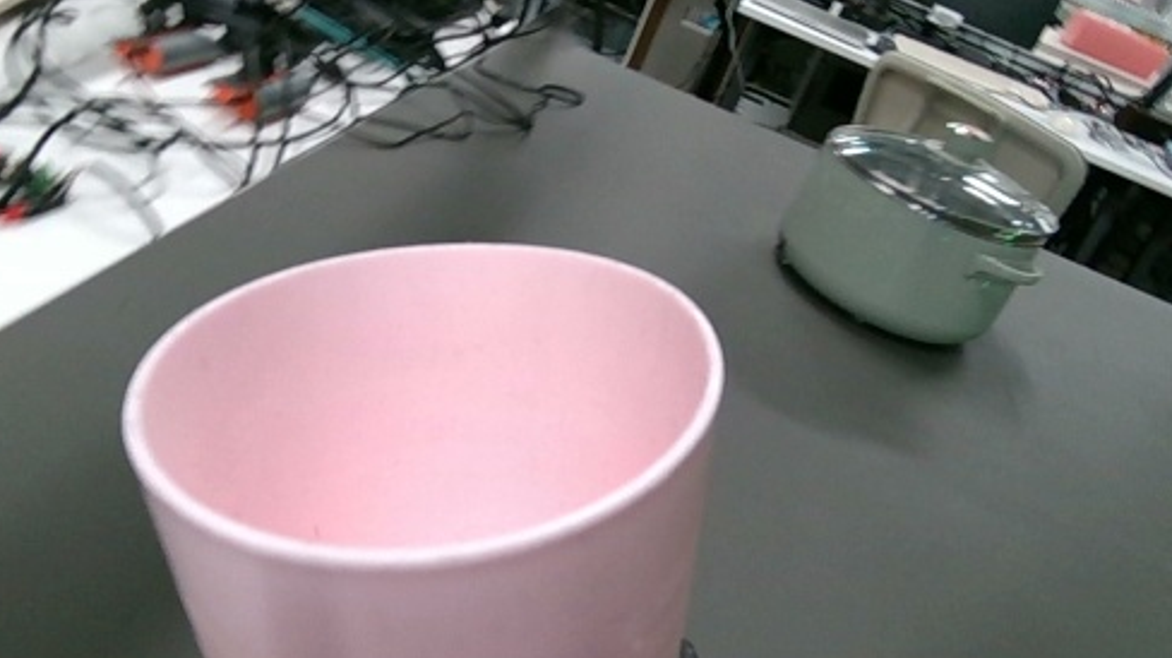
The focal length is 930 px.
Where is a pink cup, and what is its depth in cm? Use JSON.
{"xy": [421, 459], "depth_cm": 15.5}
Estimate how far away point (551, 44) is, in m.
1.389
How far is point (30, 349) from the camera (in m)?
0.541
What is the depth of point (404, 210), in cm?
82.8
